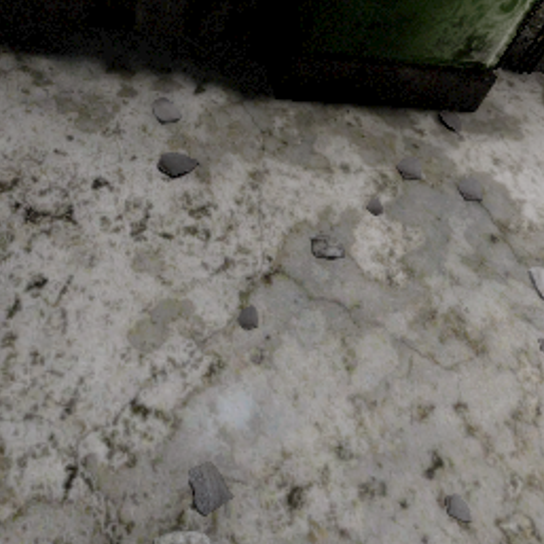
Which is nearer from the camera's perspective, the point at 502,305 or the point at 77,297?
the point at 77,297

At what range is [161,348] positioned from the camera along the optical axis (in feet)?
9.10

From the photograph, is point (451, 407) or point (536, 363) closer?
point (451, 407)

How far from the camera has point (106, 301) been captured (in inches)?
111

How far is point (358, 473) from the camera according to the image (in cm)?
273

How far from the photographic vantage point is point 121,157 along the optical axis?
127 inches

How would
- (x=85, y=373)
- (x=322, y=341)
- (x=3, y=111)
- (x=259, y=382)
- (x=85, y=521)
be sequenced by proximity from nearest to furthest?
(x=85, y=521), (x=85, y=373), (x=259, y=382), (x=322, y=341), (x=3, y=111)

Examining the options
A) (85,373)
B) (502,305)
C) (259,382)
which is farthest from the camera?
(502,305)

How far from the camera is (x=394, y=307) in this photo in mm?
3209

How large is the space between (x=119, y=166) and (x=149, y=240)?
44 cm

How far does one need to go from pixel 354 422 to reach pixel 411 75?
82.3 inches

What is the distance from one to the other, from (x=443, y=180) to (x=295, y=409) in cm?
172

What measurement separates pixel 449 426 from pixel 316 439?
2.00ft

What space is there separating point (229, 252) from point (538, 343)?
1.58m

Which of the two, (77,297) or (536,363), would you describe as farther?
(536,363)

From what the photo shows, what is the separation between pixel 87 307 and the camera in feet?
9.12

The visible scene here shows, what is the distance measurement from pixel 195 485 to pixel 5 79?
2.11 m

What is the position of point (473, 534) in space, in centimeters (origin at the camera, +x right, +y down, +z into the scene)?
(78, 97, 272)

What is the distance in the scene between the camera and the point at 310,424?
2777 millimetres

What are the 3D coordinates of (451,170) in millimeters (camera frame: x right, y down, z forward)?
(1071, -612, 3896)

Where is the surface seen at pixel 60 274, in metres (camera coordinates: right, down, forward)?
(-0.83, -0.01, 2.82)

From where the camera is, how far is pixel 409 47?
370 centimetres

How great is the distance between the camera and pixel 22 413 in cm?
250
